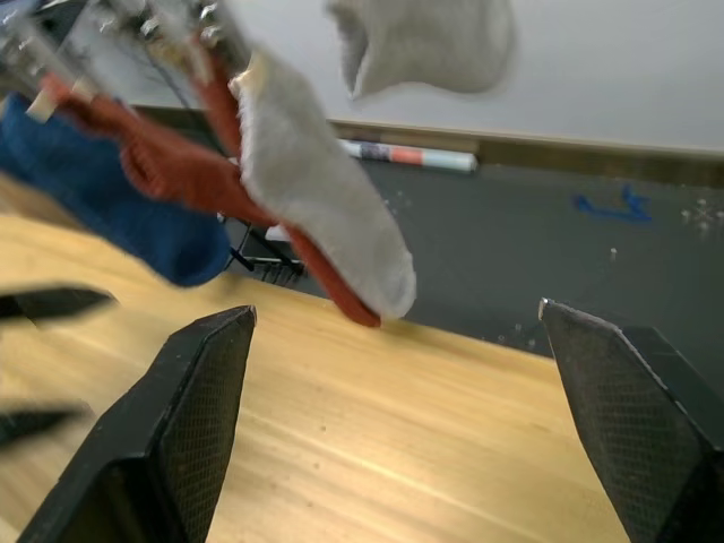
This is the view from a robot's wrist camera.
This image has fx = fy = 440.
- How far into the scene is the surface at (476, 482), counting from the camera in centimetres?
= 26.1
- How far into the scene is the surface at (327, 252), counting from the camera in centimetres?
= 26.1
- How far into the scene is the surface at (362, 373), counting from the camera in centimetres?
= 31.4
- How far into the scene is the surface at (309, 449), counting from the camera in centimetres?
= 29.8
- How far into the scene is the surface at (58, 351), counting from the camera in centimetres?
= 40.4
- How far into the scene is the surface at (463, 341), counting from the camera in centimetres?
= 30.6
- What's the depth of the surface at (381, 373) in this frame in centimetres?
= 31.0
